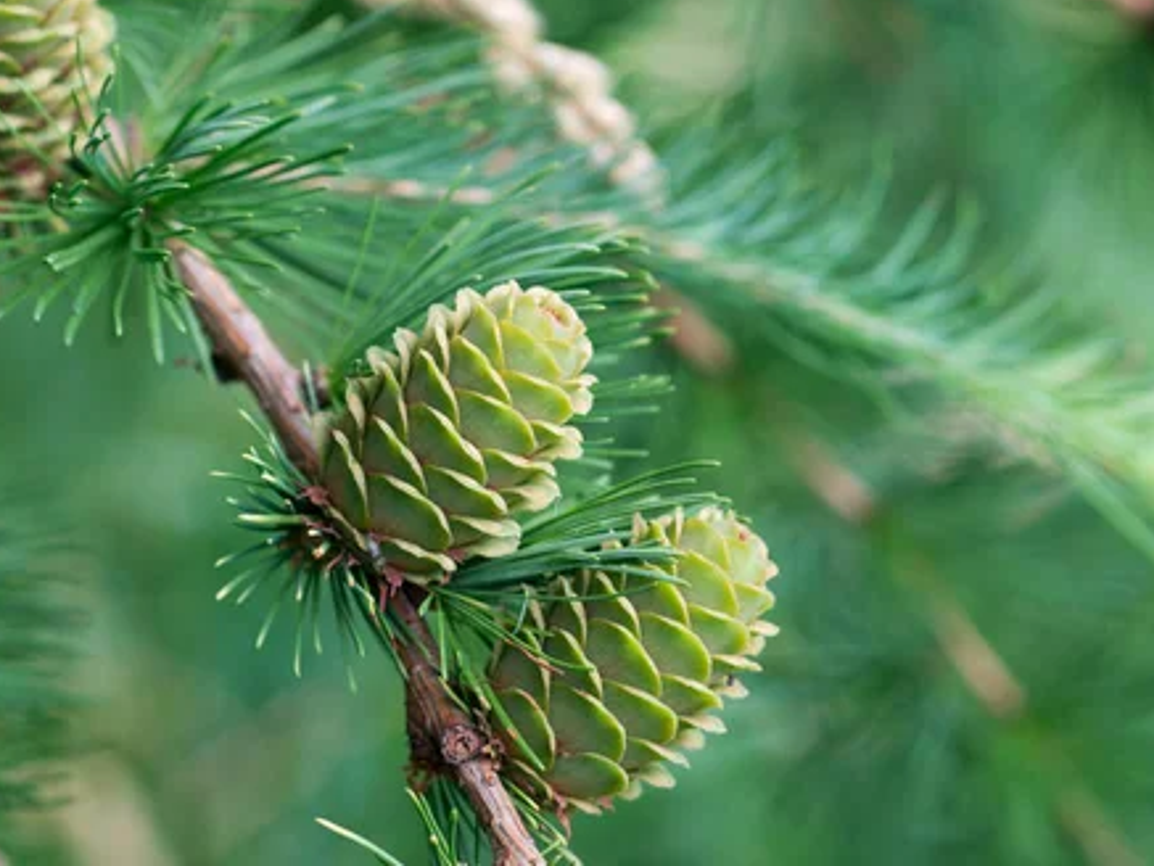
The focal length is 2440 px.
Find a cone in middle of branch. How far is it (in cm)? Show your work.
Location: (635, 661)
Edge pixels: (521, 782), (753, 534)
Size in the image = sqrt((753 - 521)^2 + (782 - 534)^2) = 340 px
Physical size ≈ 2.9 cm
Depth = focal length * physical size / size in the image = 2440 * 2.9 / 340 = 20.8 cm
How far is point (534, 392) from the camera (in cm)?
20.3
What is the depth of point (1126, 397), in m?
0.28
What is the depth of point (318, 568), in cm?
20.9
